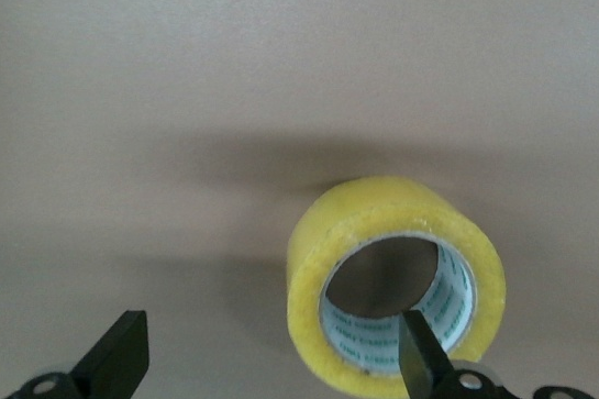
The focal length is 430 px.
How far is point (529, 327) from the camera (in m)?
0.27
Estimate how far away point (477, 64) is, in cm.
23.1
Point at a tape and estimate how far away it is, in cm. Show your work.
Position in the image: (345, 345)
Edges: (288, 289), (505, 289)
Size in pixels = 505 - 288 = 217 px
Real size ≈ 10.2 cm
Distance from the camera = focal length × real size / size in pixels = 430 × 10.2 / 217 = 20.2 cm
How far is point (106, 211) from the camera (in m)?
0.23
